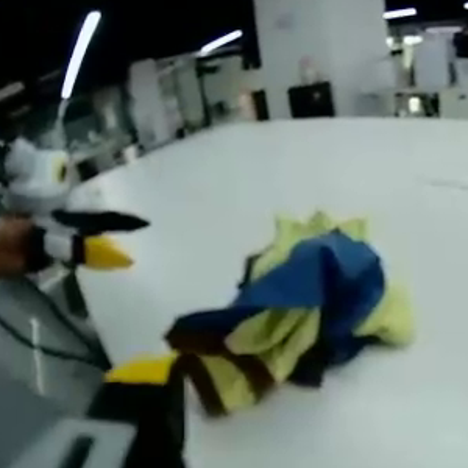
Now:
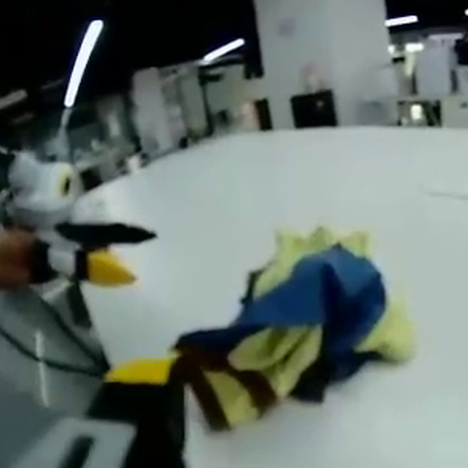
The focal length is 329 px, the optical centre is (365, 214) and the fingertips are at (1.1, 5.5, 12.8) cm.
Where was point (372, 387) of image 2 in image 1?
[371, 372]
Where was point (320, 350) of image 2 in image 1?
[319, 333]
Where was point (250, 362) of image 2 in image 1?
[247, 346]
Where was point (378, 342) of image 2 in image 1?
[377, 326]
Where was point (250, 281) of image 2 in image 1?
[247, 266]
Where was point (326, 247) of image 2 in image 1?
[325, 231]
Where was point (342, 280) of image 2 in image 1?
[341, 262]
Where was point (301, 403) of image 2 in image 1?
[299, 387]
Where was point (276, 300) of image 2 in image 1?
[273, 283]
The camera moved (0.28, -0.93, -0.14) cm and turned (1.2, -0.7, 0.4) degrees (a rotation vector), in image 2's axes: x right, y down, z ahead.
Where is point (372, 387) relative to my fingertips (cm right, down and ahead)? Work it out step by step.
Match in image 1: (371, 372)
Lens distortion: too large to triangulate
Depth by eye ≈ 24.5 cm
Right of the camera ≈ 0.6 cm
Down from the camera ≈ 14.3 cm
From the fingertips = (right, down, depth) − fingertips = (0.6, 14.3, 24.5) − (1.1, 5.5, 12.8) = (-0.5, 8.8, 11.7) cm
Would the fingertips close on that exact spot? no
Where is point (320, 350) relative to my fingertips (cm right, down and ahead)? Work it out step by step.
Match in image 1: (319, 333)
Lens distortion: too large to triangulate
Depth by eye ≈ 26.8 cm
Right of the camera ≈ -3.9 cm
Down from the camera ≈ 11.8 cm
From the fingertips = (right, down, depth) − fingertips = (-3.9, 11.8, 26.8) − (1.1, 5.5, 12.8) = (-5.0, 6.3, 14.0) cm
Would the fingertips close on that exact spot? no
